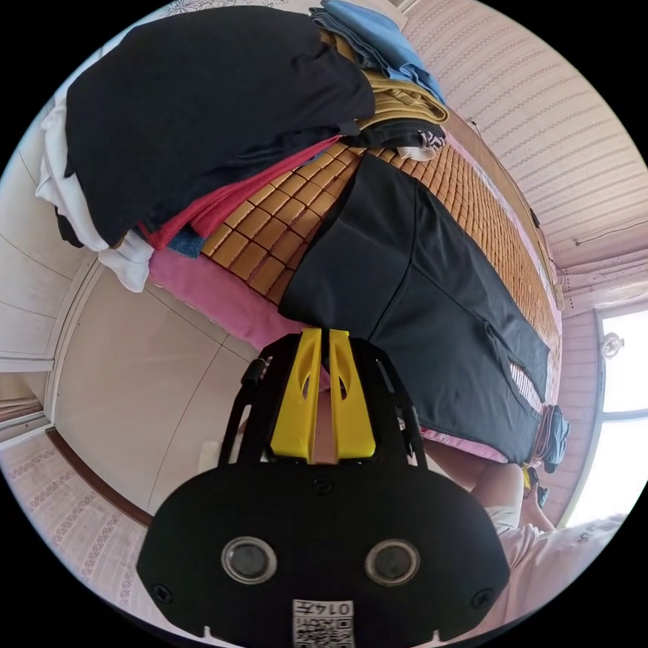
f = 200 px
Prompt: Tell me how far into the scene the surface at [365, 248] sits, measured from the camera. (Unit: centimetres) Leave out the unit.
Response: 23.4

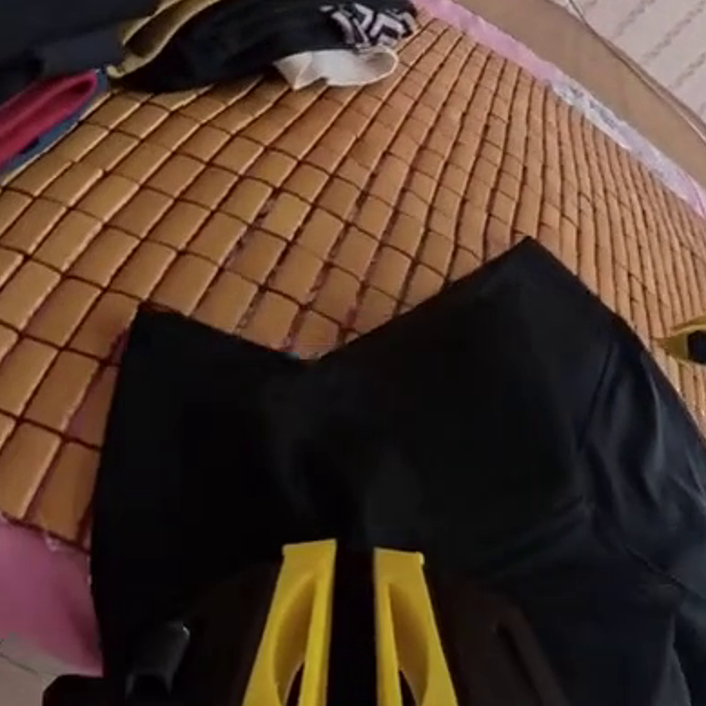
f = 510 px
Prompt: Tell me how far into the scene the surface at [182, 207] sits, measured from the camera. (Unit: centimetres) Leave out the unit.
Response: 30.1

